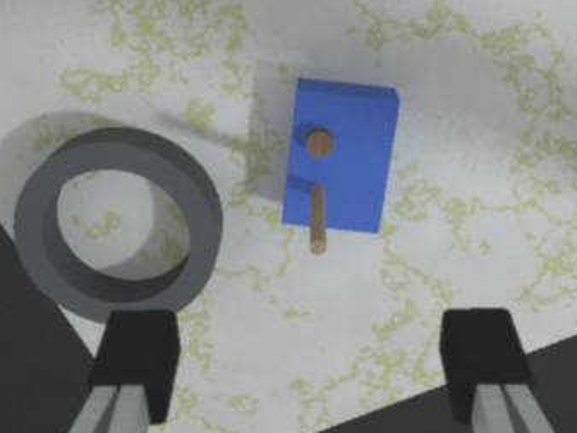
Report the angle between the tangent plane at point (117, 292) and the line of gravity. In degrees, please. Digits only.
0
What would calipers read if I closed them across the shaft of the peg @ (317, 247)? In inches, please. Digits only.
0.3
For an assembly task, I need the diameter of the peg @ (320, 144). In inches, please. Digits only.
0.5
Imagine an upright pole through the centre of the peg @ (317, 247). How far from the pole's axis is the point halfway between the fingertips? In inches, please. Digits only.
3.0
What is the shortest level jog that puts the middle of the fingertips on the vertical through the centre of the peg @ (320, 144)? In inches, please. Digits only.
1.9
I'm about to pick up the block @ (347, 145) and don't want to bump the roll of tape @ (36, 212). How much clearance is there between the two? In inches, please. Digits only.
1.3
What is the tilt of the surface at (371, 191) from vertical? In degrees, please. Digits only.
90
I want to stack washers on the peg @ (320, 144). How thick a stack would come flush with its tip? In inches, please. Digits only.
0.3
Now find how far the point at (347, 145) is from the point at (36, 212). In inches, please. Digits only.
6.3
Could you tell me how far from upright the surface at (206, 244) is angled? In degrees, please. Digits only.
89
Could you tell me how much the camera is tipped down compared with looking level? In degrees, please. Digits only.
64
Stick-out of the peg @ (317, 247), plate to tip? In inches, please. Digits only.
2.4
